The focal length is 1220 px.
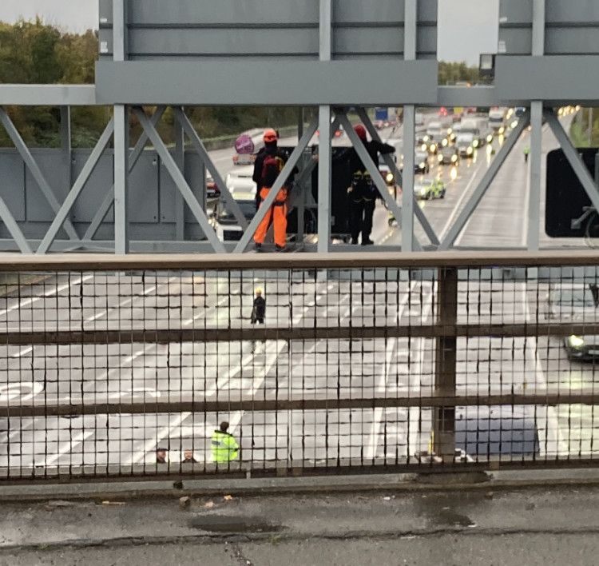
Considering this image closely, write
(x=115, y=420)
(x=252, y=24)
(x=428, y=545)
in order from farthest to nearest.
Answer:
(x=115, y=420)
(x=252, y=24)
(x=428, y=545)

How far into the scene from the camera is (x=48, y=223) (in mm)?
20984

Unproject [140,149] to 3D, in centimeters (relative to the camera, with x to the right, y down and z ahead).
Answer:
(-248, -209, 1908)

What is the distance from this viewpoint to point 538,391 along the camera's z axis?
641cm

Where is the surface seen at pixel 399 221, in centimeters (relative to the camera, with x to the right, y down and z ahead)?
(141, -86, 1712)

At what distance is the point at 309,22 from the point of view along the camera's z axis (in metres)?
16.2

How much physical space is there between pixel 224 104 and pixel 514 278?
10.8m

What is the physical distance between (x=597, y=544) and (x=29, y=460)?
1634cm

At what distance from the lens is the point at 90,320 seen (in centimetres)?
668

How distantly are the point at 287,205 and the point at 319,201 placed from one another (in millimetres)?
2761

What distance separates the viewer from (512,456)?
659 cm

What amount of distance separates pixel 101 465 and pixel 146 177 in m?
13.9

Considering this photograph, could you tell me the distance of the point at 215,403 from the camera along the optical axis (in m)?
6.20

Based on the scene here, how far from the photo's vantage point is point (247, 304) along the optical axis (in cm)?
715

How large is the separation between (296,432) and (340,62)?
13.2 m

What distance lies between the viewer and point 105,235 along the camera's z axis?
21062 millimetres

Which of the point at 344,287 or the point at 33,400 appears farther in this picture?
the point at 344,287

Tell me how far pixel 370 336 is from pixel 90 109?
249ft

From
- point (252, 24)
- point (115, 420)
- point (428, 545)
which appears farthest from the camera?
point (115, 420)

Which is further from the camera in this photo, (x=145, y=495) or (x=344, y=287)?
(x=344, y=287)

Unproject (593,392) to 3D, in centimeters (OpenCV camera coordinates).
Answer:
(155, 58, 644)

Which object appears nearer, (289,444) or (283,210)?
(289,444)

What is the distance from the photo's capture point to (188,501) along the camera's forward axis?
246 inches
